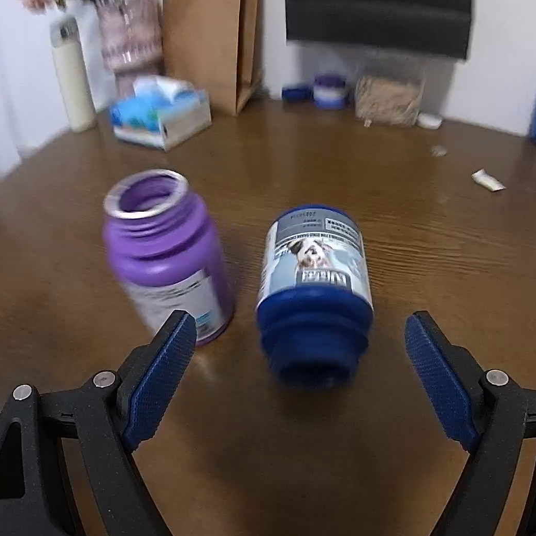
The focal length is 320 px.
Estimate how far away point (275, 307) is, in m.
0.15
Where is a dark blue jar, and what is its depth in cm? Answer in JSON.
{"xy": [315, 313], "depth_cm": 14.3}
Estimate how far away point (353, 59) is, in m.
0.49
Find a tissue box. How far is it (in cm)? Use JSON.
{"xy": [151, 119], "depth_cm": 37.5}
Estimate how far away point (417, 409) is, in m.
0.15
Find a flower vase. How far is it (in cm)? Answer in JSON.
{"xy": [131, 23], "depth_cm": 42.9}
